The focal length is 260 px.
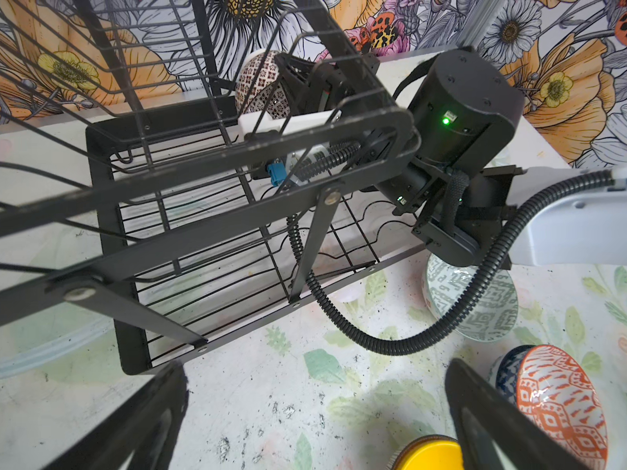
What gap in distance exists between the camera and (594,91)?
50.6 centimetres

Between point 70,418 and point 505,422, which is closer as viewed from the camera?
point 505,422

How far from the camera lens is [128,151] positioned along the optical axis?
36.8 cm

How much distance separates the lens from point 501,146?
0.17m

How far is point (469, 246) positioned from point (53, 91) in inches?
22.94

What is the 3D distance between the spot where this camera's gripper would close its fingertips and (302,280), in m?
0.14

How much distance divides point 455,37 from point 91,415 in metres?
0.96

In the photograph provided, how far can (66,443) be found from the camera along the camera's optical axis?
25.5 centimetres

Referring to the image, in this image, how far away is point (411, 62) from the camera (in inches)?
23.03

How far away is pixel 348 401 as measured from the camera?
303mm

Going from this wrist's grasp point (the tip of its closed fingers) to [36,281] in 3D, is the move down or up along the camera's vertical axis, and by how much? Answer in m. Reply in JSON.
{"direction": "up", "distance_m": 0.034}

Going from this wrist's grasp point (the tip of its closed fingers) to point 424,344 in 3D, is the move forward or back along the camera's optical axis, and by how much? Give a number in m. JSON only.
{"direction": "forward", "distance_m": 0.088}

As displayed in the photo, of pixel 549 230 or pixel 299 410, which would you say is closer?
pixel 549 230

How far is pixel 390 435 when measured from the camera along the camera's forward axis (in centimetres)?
29.6

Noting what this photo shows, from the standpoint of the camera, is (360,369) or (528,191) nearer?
(528,191)

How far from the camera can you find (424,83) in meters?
0.18

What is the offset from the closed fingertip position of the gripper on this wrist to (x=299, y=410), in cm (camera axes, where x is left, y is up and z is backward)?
(1.6, -13.0, -19.7)

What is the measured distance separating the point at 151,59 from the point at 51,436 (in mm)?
459

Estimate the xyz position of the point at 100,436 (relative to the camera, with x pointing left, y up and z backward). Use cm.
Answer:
(5.1, -4.5, -6.5)

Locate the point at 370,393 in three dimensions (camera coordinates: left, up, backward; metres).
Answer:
(-0.066, -0.170, -0.310)

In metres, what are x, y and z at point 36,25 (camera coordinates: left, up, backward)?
(0.344, 0.244, -0.324)

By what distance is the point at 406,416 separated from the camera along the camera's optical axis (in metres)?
0.31

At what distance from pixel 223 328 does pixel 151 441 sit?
0.24 m

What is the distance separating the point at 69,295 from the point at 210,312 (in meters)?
0.23

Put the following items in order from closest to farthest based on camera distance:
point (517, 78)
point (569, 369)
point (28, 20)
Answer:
point (569, 369) → point (28, 20) → point (517, 78)

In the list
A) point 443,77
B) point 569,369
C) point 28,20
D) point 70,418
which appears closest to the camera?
point 443,77

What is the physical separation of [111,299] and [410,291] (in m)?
0.34
